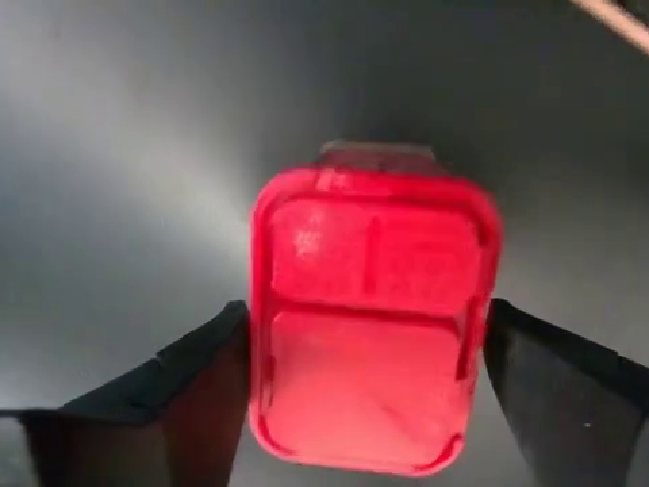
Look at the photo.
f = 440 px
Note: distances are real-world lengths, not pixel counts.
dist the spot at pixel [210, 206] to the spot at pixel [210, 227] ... 0.9 cm
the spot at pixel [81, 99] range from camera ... 16.0 cm
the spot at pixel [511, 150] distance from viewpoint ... 16.0 cm
